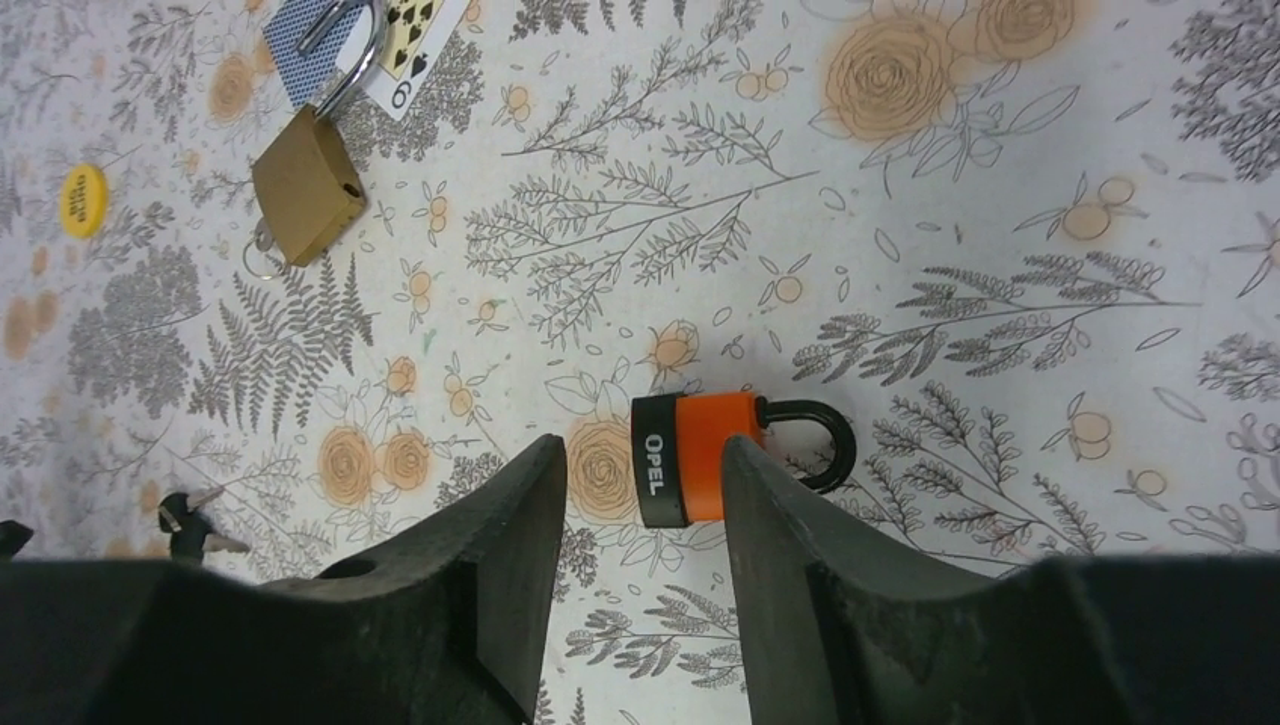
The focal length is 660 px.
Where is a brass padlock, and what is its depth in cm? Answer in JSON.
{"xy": [308, 189], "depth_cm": 31.5}
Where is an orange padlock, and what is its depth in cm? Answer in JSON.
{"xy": [686, 426], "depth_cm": 21.6}
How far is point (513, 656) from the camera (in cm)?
9.4
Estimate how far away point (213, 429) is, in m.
0.369
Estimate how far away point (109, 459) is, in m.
0.416
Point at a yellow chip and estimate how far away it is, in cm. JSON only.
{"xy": [82, 204], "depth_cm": 43.6}
